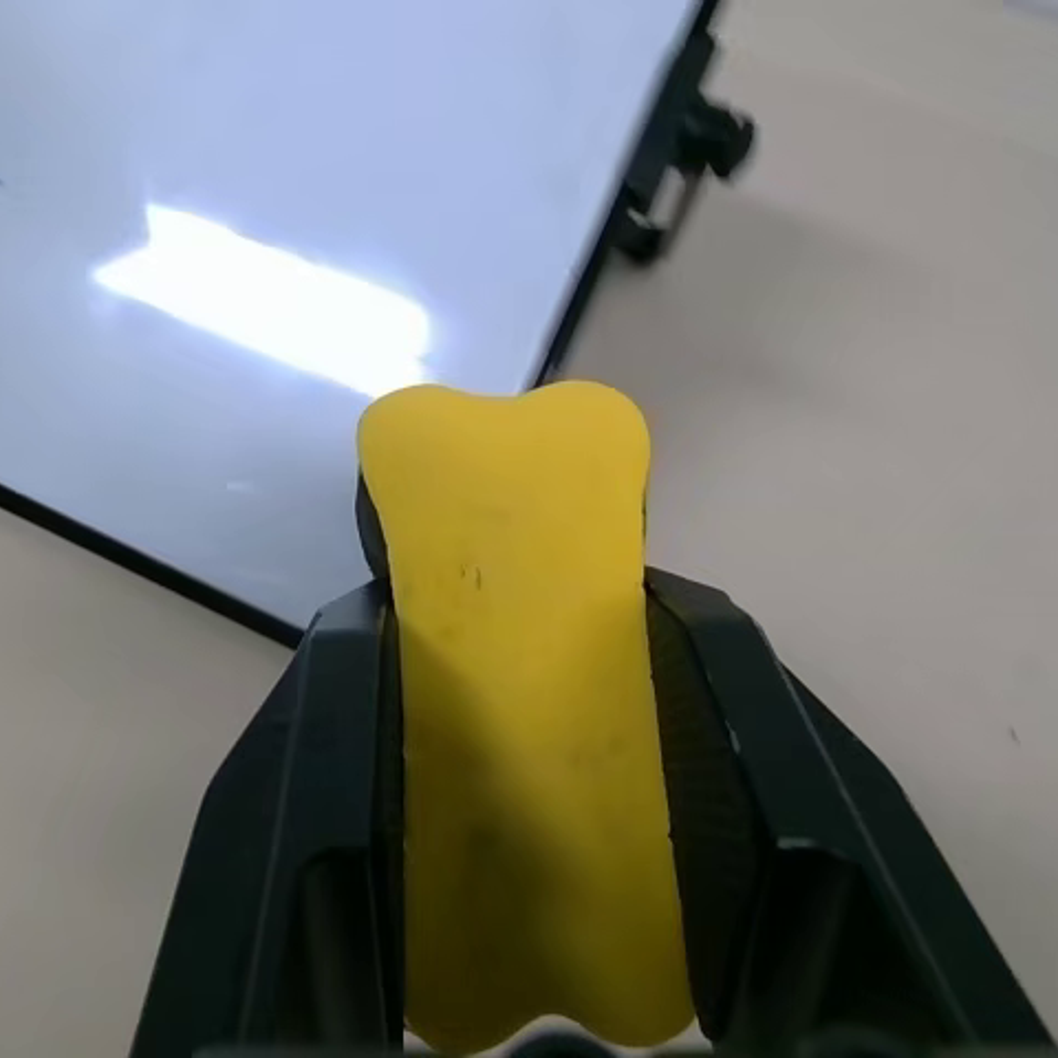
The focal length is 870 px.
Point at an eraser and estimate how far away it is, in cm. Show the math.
Pixel: (516, 706)
Edge pixels: (500, 398), (547, 1011)
Size in pixels = √((547 − 500)² + (1011 − 398)²) = 615 px
Real size ≈ 6.2 cm
Distance from the camera = focal length × real size ÷ size in pixels = 870 × 6.2 ÷ 615 = 8.8 cm
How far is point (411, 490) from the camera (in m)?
0.094
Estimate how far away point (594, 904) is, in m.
0.079
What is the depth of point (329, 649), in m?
0.079
